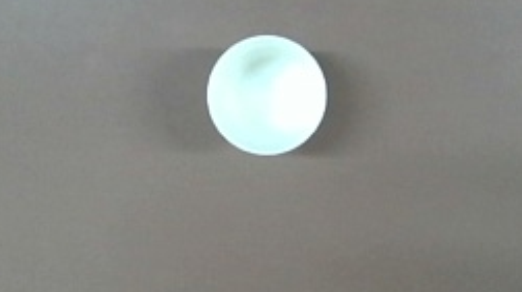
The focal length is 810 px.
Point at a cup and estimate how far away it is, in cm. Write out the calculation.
Pixel: (264, 96)
Edge pixels: (206, 96), (328, 96)
Apparent size = 328 - 206 = 122 px
True size ≈ 7.9 cm
Depth = focal length · true size / apparent size = 810 · 7.9 / 122 = 52.5 cm
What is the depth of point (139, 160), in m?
0.609
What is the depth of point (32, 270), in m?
0.619
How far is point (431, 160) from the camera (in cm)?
60.4
